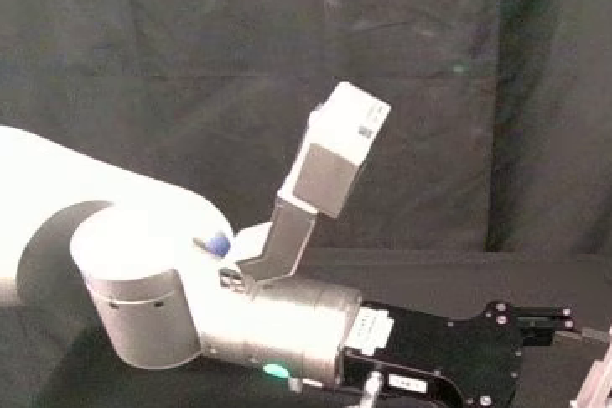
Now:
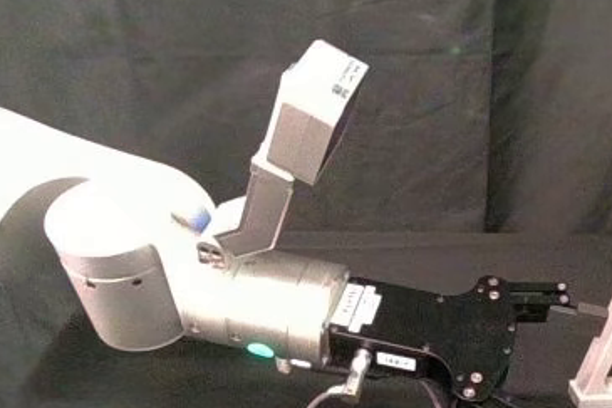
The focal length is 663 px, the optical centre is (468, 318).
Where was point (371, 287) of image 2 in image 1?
[383, 311]
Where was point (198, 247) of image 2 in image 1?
[220, 272]
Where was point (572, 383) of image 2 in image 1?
[573, 404]
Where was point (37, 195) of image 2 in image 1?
[63, 218]
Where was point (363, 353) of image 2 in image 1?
[375, 375]
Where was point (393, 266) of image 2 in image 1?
[398, 285]
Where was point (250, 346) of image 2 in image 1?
[266, 367]
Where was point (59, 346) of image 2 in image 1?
[69, 360]
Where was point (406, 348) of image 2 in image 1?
[417, 371]
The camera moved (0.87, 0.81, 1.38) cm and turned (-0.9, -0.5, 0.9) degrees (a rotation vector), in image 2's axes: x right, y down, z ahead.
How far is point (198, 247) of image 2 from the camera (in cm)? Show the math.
Same point in image 1: (220, 272)
Lens distortion: small
With the camera's turn undone = (220, 272) rotated by (0.9, 0.5, -0.9) degrees = (226, 266)
Shift in x = 226 − 198 = 28 px
Pixels from centre = 226 − 468 = -242 px
Depth = (focal length × move right − pixels from centre × move ahead) ÷ shift = (663 × 0.87 − (-242) × 1.38) ÷ 28 = (576.81 − (-333.96)) ÷ 28 = 910.77 ÷ 28 = 32.5 cm
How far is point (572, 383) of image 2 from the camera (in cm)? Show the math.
Same point in image 1: (573, 404)
Lens distortion: small
With the camera's turn undone = (573, 404) rotated by (0.9, 0.5, -0.9) degrees = (580, 392)
Shift in y = 392 − 383 = 9 px, too small to triangulate
Estimated depth ≈ 51.6 cm
